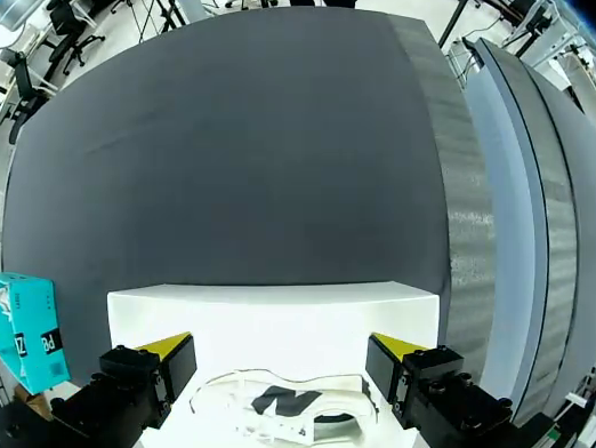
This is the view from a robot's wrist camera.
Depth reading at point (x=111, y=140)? 0.399 metres
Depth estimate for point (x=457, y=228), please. 0.354 metres
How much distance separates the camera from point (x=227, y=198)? 0.370 metres
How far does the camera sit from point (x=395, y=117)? 0.383 metres
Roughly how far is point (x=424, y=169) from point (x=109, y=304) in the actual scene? 0.508 metres
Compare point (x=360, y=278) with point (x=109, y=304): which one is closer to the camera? point (x=109, y=304)
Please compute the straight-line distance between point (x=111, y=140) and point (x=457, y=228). 0.720 metres
